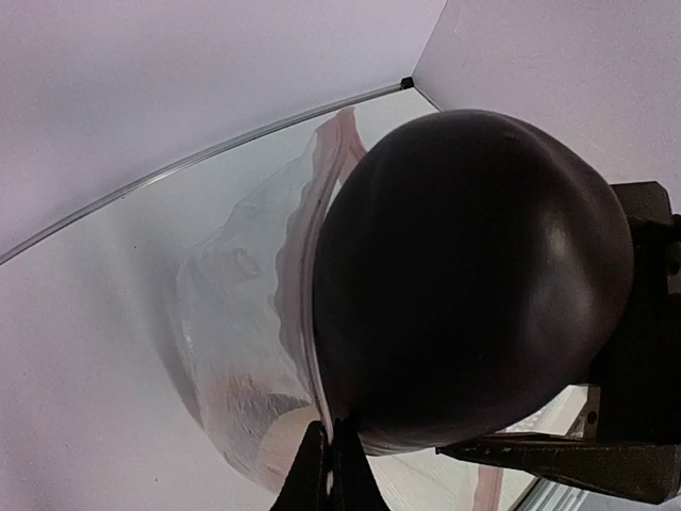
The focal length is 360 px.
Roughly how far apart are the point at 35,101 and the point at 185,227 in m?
0.27

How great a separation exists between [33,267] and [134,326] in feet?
0.64

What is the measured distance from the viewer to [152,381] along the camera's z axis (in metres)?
0.38

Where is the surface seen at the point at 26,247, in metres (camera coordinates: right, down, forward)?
(-0.463, -0.003, 0.416)

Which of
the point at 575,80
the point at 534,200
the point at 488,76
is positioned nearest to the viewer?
the point at 534,200

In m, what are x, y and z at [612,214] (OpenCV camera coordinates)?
(0.069, -0.009, 0.070)

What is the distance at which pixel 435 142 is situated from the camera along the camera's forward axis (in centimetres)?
7.8

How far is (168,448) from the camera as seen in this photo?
0.35 metres

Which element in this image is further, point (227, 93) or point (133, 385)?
point (227, 93)

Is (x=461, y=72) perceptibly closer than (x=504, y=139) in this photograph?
No

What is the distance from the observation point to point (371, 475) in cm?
6.6

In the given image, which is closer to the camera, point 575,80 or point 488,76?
point 575,80

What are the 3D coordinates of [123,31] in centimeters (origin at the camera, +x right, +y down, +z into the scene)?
(-23.2, -24.5, 30.9)

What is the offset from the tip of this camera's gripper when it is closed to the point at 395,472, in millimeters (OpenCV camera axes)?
(79, 218, 285)

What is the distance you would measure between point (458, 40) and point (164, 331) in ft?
2.40

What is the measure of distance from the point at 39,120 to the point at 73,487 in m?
0.44

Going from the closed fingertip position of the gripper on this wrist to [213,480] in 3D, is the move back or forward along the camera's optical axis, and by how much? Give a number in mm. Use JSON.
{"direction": "forward", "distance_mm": 252}

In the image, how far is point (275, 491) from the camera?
354 millimetres

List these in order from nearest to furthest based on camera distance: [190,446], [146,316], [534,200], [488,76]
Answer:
[534,200] < [190,446] < [146,316] < [488,76]

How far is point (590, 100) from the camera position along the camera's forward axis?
47.2 cm

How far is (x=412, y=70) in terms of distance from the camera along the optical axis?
2.441 feet

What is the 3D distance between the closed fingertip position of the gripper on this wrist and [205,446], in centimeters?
35.3

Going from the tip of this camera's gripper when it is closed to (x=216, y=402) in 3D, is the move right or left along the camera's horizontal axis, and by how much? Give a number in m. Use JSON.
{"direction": "left", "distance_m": 0.134}

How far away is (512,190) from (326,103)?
0.66 meters

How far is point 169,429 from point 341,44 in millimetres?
626

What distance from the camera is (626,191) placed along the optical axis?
9.9cm

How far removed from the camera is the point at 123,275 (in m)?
0.43
